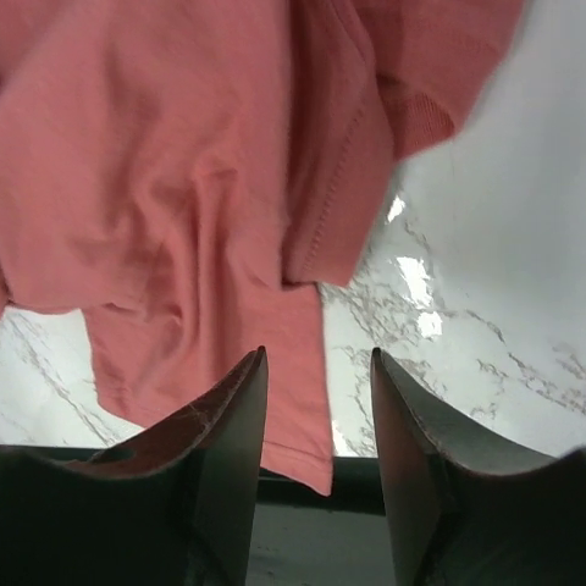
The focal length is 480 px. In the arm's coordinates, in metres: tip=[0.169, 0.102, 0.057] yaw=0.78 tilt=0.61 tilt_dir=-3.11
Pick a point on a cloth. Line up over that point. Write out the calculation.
Cloth: pixel (181, 161)
Spot straight below the gripper: (376, 295)
Offset right in the image ≈ -0.065 m
Offset up in the image ≈ 0.052 m
Image right, in the arm's axes = (cos(yaw), sin(yaw)) = (cos(0.78), sin(0.78)) = (0.711, 0.703)
Image up, in the arm's axes = (-sin(yaw), cos(yaw)) = (-0.703, 0.711)
Move = offset right · image right + offset up · image up = -0.065 · (0.711, 0.703) + 0.052 · (-0.703, 0.711) = (-0.083, -0.009) m
New position = tip + move = (0.169, 0.102) + (-0.083, -0.009) = (0.086, 0.093) m
Distance to move = √((-0.083)² + (-0.009)²) = 0.083 m
Lined up before moving (within 0.02 m)? 0.083 ≥ 0.02, so no
